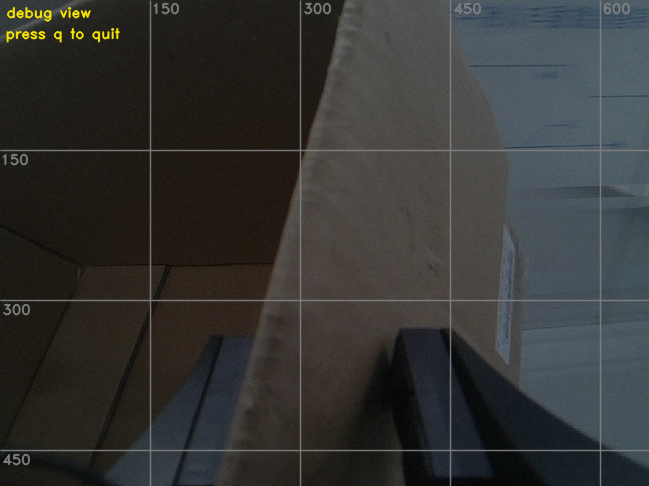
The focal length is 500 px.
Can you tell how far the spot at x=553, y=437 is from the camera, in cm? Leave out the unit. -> 7
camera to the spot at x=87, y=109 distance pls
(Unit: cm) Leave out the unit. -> 28
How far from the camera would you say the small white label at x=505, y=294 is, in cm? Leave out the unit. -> 23
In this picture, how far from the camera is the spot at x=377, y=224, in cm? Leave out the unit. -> 11
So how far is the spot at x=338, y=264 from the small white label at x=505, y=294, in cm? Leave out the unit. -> 16
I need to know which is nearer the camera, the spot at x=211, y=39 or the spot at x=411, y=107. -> spot at x=411, y=107
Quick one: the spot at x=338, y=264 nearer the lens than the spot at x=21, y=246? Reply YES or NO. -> YES
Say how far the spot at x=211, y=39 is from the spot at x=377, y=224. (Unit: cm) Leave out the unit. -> 15
